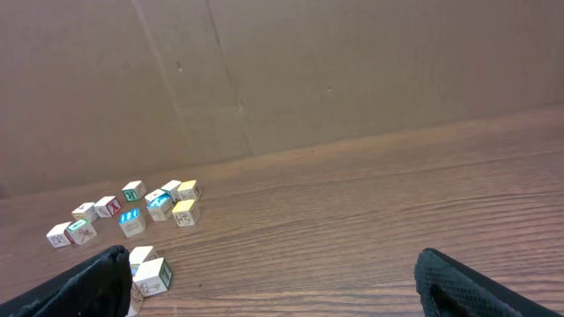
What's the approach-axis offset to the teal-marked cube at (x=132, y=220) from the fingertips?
That'd be 30.9 cm.

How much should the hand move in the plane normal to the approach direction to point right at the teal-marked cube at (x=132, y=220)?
To center the teal-marked cube at (x=132, y=220) on the tool axis, the gripper moves 24.4 cm left and 21.8 cm down.

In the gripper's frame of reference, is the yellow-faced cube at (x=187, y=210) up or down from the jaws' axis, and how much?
The gripper's vertical error to the yellow-faced cube at (x=187, y=210), expressed in its own frame, is 19.3 cm down.

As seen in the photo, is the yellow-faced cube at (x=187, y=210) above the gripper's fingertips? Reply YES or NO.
YES.

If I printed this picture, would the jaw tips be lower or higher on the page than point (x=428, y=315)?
The jaw tips are higher in the picture.

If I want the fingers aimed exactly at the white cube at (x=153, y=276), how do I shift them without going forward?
14.9 cm left and 19.6 cm down, roughly.

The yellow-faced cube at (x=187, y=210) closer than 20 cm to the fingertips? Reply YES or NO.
NO

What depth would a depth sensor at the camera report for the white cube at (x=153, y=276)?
The white cube at (x=153, y=276) sits about 33.4 cm away.

